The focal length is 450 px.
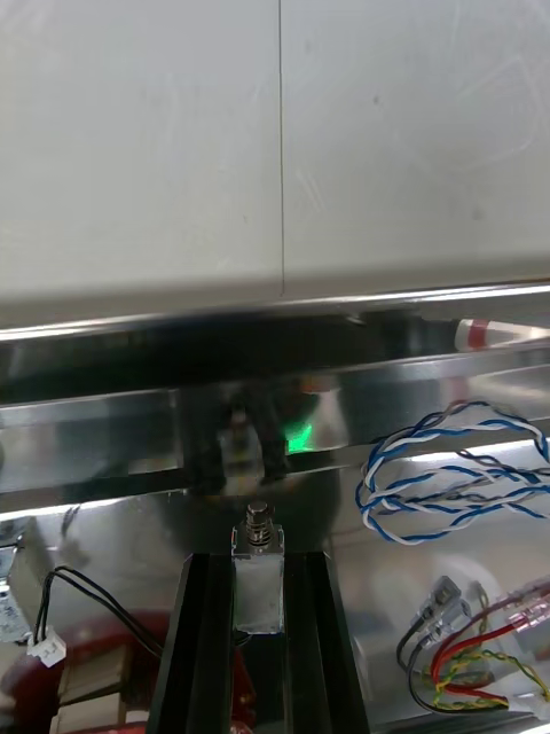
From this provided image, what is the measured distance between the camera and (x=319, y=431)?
11.1 centimetres

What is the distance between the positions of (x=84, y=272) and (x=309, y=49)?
56 millimetres

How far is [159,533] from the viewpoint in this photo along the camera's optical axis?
0.118 m

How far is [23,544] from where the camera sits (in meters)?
0.112

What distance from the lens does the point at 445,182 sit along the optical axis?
9.0cm

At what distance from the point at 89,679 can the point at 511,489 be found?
0.479ft

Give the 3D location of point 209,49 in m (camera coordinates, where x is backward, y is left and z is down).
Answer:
(-0.073, 0.009, -0.050)

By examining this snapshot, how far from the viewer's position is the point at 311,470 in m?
0.117

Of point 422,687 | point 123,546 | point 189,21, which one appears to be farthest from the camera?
point 422,687

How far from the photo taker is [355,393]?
4.24 inches

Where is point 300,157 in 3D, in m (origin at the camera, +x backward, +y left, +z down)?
(-0.083, -0.007, -0.037)

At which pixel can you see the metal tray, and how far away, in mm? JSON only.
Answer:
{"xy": [114, 426], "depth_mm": 101}

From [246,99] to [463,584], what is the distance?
0.525ft

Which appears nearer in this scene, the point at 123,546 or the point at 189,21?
the point at 189,21

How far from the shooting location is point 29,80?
0.071 meters

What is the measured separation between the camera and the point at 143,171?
0.262 ft

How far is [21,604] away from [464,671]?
170 millimetres

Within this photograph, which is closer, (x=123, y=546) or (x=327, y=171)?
(x=327, y=171)
